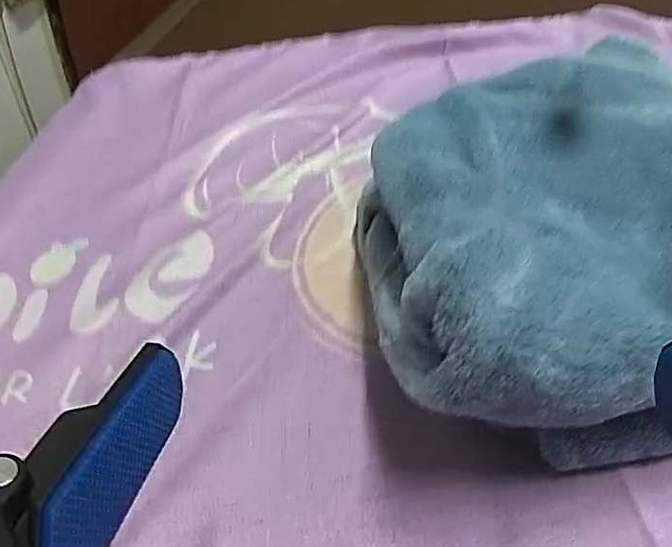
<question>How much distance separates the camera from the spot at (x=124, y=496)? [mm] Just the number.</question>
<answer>94</answer>
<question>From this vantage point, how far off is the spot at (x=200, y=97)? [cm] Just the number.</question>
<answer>48.8</answer>
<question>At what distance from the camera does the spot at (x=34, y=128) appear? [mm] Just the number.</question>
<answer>1400</answer>
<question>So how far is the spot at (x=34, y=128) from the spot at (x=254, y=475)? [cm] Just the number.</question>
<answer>147.3</answer>
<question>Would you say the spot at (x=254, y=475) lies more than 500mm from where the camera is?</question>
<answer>no</answer>
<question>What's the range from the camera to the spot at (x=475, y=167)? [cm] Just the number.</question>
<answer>23.2</answer>
